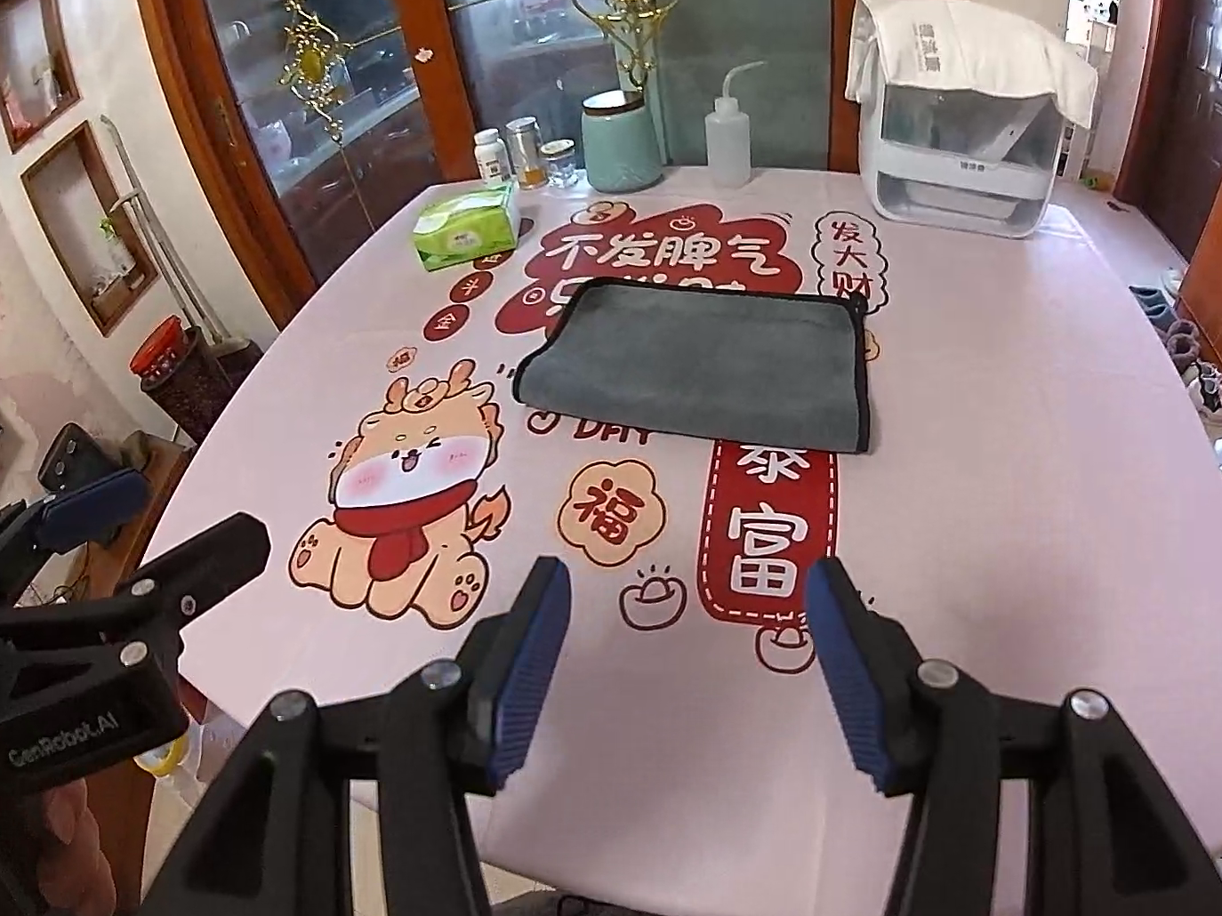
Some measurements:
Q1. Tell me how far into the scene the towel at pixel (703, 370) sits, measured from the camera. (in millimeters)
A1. 462

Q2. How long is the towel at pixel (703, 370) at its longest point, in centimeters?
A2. 30.2

